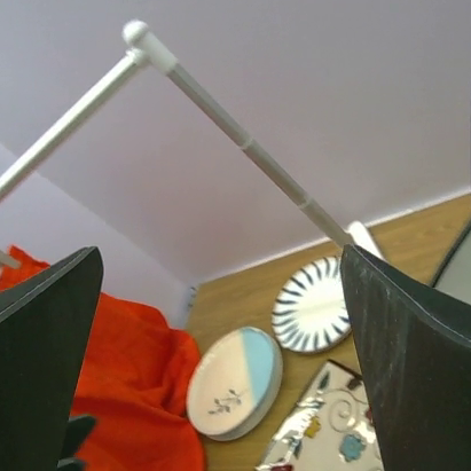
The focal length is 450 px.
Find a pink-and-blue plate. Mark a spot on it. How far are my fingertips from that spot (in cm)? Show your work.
Where the fingertips would meet: pixel (218, 258), depth ≈ 14.9 cm
Pink-and-blue plate: pixel (234, 385), depth ≈ 82.9 cm
Ahead = object depth - fingertip depth = 82.9 - 14.9 = 68.0 cm
Right of the fingertips ≈ 0.1 cm
Down from the fingertips ≈ 32.6 cm
Total distance = √(ahead² + right² + down²) = √(68.0² + 0.1² + 32.6²) = 75.4 cm
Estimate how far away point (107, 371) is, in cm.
77.9
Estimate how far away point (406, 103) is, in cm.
70.9
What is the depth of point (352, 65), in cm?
68.7
